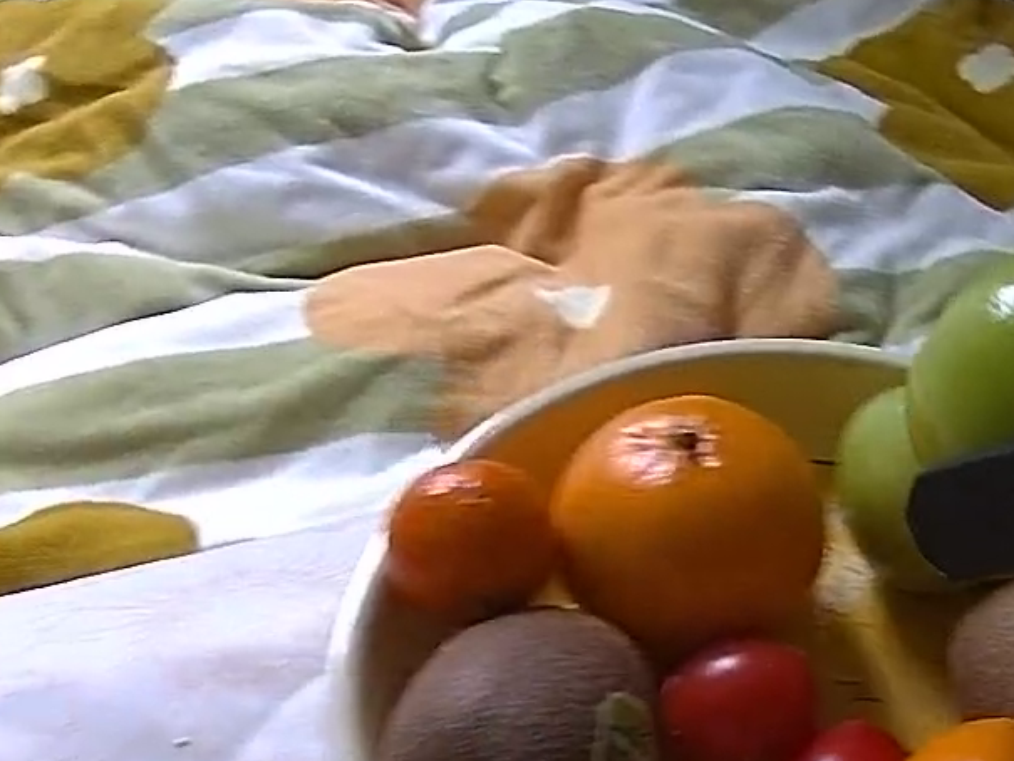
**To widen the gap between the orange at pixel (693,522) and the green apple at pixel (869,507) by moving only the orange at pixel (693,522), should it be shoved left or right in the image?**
left

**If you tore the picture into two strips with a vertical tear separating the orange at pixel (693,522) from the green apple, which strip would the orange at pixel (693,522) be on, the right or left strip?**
left

